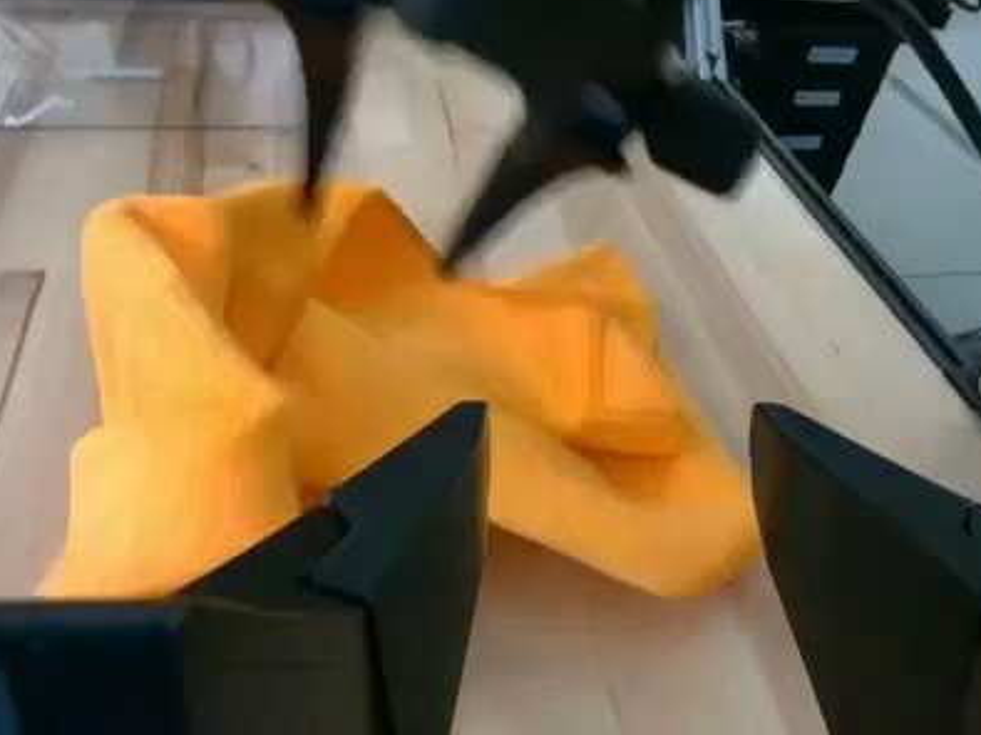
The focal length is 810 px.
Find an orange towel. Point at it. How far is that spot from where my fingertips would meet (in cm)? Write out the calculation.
Where the fingertips would meet: at (623, 436), depth ~ 11.0 cm
Orange towel: at (289, 341), depth ~ 25.8 cm
Forward = object depth - fingertip depth = 25.8 - 11.0 = 14.8 cm
Right of the fingertips ~ -9.3 cm
Down from the fingertips ~ -0.4 cm
Total distance = sqrt(forward**2 + right**2 + down**2) = sqrt(14.8**2 + (-9.3)**2 + (-0.4)**2) = 17.5 cm
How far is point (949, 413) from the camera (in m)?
0.329
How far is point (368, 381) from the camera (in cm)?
25.1
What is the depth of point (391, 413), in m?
0.244
